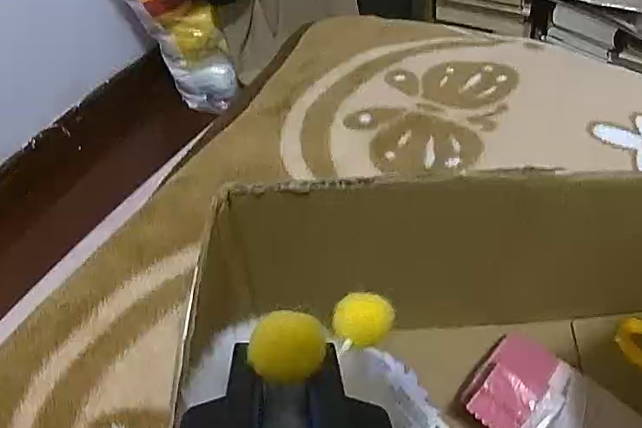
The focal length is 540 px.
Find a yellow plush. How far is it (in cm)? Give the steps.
Pixel: (360, 315)
Edge pixels: (349, 342), (376, 294)
Span in the image = √((376 - 349)² + (342 - 294)²) = 55 px
True span ≈ 1.3 cm
Depth = focal length × true span / span in the image = 540 × 1.3 / 55 = 12.8 cm
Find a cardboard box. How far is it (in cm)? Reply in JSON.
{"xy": [476, 256], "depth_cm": 22.8}
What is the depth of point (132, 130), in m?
1.301
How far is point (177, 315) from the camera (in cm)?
31.9
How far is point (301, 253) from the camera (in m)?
0.227
